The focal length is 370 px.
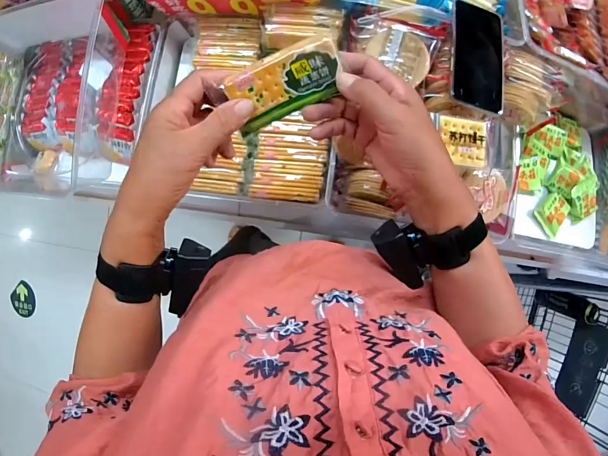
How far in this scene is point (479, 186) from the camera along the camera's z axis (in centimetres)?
47.8

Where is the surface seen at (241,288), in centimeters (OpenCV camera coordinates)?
(-5.1, 5.0, 29.4)

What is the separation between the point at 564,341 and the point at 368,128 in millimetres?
980

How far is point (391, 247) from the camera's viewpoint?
0.337m

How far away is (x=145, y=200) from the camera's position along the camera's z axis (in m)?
0.271

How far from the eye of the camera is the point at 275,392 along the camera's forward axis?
0.194 meters

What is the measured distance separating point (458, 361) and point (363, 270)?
0.153 m

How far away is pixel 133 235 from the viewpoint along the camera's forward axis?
0.274 m

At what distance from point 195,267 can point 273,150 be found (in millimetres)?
252

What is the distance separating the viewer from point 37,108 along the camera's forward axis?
0.509 metres

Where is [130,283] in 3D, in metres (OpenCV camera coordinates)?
(-0.146, 0.046, 0.283)

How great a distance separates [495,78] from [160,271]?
45.3 centimetres

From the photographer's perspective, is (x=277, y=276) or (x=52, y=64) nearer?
(x=277, y=276)

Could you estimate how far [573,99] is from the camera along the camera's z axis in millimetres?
565

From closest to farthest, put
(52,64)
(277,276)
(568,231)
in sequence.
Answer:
1. (277,276)
2. (52,64)
3. (568,231)

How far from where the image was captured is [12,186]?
526 mm

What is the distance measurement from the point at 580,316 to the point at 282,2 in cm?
101.1

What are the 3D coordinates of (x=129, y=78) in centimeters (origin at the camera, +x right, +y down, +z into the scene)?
(-27.5, -24.9, 51.2)

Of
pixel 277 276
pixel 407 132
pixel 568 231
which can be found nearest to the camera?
pixel 407 132

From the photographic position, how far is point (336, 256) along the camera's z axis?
0.358 metres

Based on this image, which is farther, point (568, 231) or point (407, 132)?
point (568, 231)

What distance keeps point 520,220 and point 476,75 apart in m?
0.297
